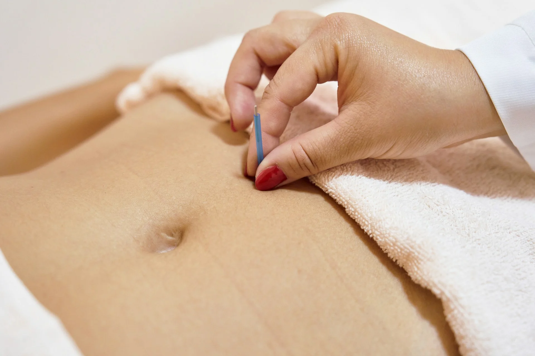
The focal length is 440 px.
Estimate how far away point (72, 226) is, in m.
0.212
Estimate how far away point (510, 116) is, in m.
0.229
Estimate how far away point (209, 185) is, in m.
0.236
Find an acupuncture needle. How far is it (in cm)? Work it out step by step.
Location: (258, 136)
Opposite edges: (255, 105), (259, 164)
Apparent size = sqrt((259 - 255)^2 + (164 - 105)^2) = 59 px
Actual size: about 3.1 cm
Distance from the camera = focal length * actual size / apparent size = 440 * 3.1 / 59 = 23.1 cm
